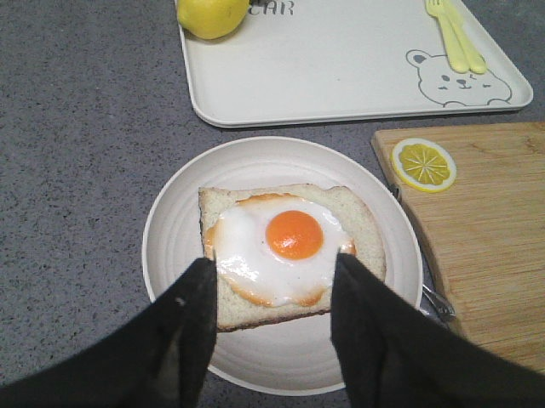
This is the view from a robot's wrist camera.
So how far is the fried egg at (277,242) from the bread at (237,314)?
5.6 cm
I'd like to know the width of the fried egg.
8.9 cm
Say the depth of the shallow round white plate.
27.6 cm
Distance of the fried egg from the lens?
29.6 cm
